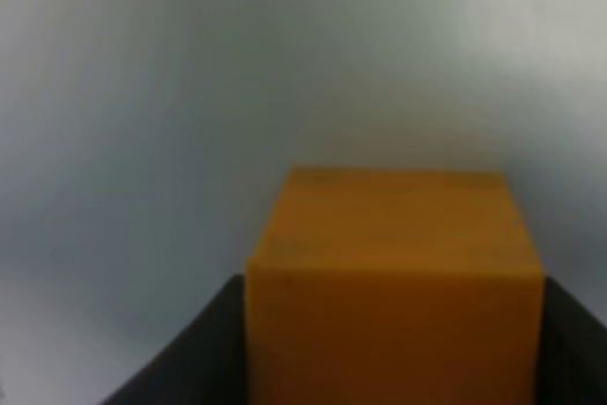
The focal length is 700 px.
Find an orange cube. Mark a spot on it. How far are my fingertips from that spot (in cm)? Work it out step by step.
Where the fingertips would meet: pixel (395, 302), depth ≈ 12.4 cm
Orange cube: pixel (397, 282), depth ≈ 9.3 cm
Ahead = object depth − fingertip depth = 9.3 − 12.4 = -3.1 cm
Right of the fingertips ≈ -0.1 cm
Down from the fingertips ≈ -1.0 cm
Total distance = √(ahead² + right² + down²) = √((-3.1)² + (-0.1)² + (-1.0)²) = 3.3 cm
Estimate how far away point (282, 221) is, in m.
0.105
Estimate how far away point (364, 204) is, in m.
0.111
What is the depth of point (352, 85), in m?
0.123
